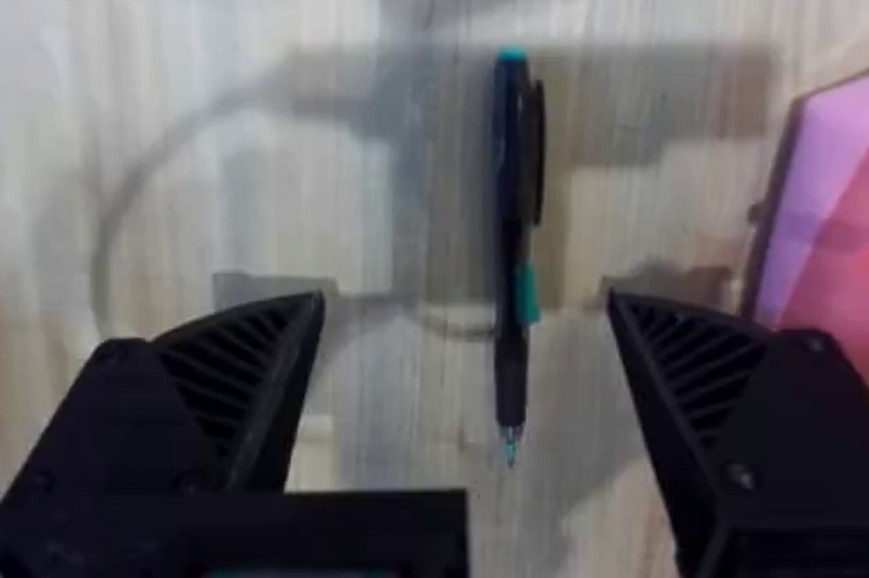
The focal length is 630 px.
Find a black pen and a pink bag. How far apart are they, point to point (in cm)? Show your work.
Black pen: at (513, 251), depth ≈ 21.1 cm
Pink bag: at (866, 198), depth ≈ 17.0 cm
Offset across the image ≈ 9.2 cm
Depth offset = 21.1 − 17.0 = 4.1 cm
Straight-line distance = √(offset across the image² + depth offset²) = √(9.2² + 4.1²) = 10.1 cm
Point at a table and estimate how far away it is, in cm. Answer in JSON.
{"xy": [156, 161], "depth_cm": 21.3}
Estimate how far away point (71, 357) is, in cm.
23.5
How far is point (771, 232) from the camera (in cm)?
21.4
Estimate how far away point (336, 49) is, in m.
0.201
